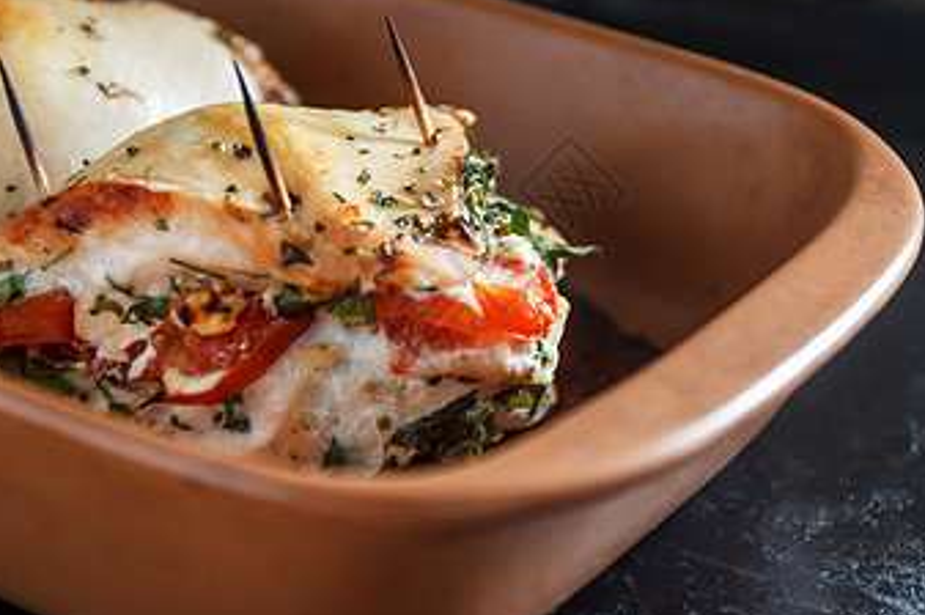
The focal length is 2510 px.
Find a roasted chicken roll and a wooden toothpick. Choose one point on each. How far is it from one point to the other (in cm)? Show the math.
Roasted chicken roll: pixel (281, 292), depth ≈ 45.8 cm
Wooden toothpick: pixel (264, 146), depth ≈ 45.6 cm
Gap across the image ≈ 2.7 cm
Depth gap = 45.8 − 45.6 = 0.2 cm
Distance = √(gap across the image² + depth gap²) = √(2.7² + 0.2²) = 2.7 cm
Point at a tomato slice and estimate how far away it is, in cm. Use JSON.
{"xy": [467, 319], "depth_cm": 45.5}
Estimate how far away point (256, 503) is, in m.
0.387
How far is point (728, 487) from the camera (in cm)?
50.8
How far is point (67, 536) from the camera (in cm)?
41.4
